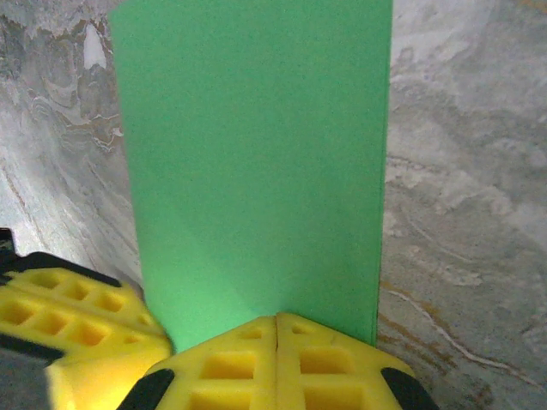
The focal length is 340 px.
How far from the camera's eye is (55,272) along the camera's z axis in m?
0.133

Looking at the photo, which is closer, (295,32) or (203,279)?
(295,32)

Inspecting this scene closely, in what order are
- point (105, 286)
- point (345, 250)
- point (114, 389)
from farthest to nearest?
point (105, 286), point (114, 389), point (345, 250)

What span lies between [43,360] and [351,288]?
0.299ft

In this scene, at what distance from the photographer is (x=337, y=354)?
0.071 m

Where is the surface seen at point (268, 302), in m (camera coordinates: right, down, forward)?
(-0.001, 0.028, 0.095)

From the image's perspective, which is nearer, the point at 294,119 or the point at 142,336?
the point at 294,119

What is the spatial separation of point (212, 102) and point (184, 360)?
0.219 ft

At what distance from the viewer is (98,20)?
0.435ft

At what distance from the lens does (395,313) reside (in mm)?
71

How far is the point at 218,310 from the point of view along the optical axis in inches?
4.41

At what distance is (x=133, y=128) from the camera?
12.9cm

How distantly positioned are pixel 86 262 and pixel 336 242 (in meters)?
0.171

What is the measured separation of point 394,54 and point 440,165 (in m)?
0.022

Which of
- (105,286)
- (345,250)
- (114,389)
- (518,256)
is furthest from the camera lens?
(105,286)

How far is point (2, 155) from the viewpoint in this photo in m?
0.284

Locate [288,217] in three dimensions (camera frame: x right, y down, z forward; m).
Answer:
(0.004, 0.003, 0.085)

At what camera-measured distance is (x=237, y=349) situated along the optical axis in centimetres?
7.1

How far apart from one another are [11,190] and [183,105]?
0.266m

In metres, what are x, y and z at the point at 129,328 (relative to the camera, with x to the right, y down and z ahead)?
(-0.052, 0.045, 0.121)

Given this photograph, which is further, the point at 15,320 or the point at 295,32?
the point at 15,320

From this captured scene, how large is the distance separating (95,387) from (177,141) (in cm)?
8.3

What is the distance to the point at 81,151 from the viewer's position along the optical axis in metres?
0.168
